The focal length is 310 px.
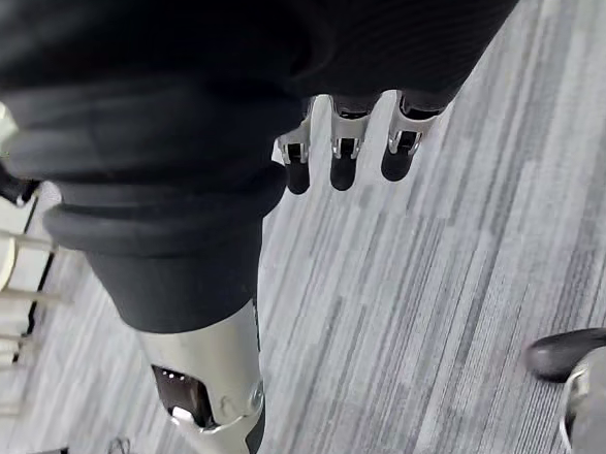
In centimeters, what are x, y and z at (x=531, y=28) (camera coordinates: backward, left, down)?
(-67.0, -47.1, -40.9)

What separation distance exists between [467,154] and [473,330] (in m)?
0.355

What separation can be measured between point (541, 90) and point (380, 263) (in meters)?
0.454

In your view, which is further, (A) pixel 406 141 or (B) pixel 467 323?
(B) pixel 467 323

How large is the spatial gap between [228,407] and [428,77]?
0.326 ft

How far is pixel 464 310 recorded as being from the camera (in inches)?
22.66

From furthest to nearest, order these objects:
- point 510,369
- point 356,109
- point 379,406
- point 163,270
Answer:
point 379,406, point 510,369, point 356,109, point 163,270

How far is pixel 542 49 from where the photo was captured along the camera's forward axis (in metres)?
0.644

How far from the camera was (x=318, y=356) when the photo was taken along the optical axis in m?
0.719

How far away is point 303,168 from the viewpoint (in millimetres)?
171

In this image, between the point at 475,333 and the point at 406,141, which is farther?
the point at 475,333

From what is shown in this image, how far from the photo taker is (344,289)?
73.5 cm

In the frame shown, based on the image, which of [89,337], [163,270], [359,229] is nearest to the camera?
[163,270]

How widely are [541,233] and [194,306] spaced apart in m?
0.650

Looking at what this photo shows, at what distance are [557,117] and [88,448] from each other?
6.257 ft

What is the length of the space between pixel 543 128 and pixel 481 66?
0.205 m

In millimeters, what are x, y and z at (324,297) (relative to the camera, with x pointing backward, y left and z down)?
(-761, -53, 175)

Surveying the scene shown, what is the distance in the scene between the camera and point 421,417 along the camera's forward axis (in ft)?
1.845

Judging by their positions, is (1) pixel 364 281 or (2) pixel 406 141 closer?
(2) pixel 406 141

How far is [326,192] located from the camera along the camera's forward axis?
34.01 inches

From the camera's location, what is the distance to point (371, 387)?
0.626 metres

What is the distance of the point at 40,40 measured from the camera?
4.0 cm

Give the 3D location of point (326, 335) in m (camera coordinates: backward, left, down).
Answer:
(-0.723, -0.056, 0.258)
